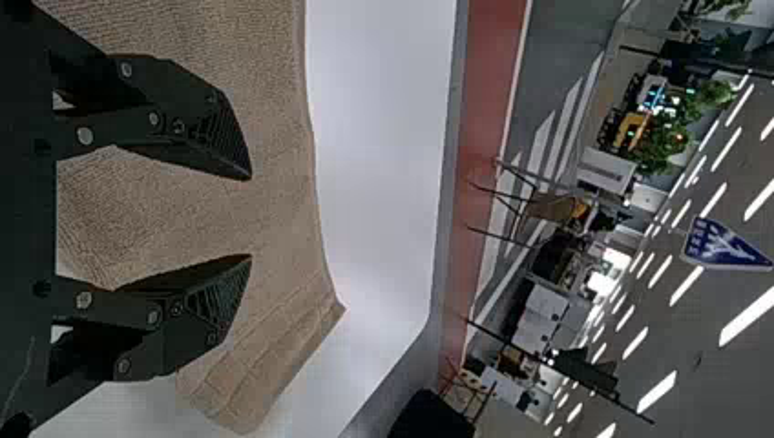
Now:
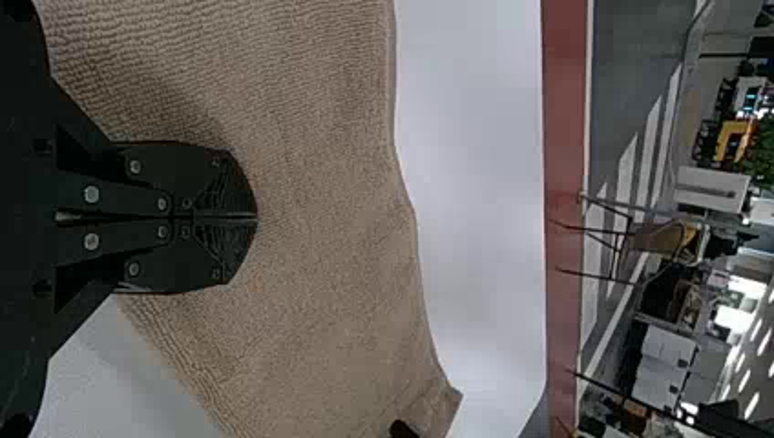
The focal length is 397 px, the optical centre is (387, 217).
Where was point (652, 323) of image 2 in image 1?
[538, 282]
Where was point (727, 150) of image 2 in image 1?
[624, 138]
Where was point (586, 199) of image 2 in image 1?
[501, 165]
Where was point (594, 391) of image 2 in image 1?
[481, 337]
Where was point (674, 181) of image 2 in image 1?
[578, 160]
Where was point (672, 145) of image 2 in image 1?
[583, 125]
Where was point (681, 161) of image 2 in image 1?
[587, 142]
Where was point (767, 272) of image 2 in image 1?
[634, 248]
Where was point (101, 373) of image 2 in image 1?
out of view
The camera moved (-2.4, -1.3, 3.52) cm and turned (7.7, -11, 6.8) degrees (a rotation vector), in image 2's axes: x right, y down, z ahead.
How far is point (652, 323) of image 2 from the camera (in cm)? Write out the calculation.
Match in image 1: (538, 282)
Lens distortion: small
Corrected for the turn = (538, 282) rotated by (-7.7, 11, -6.8) degrees = (651, 322)
Disparity in x = 651 - 652 = -1 px, too small to triangulate
Estimated depth ≈ 733.9 cm
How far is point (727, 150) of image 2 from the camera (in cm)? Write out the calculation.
Match in image 1: (624, 138)
Lens distortion: small
Corrected for the turn = (624, 138) rotated by (-7.7, 11, -6.8) degrees = (724, 149)
Disparity in x = 724 - 727 = -3 px, too small to triangulate
Estimated depth ≈ 695.6 cm
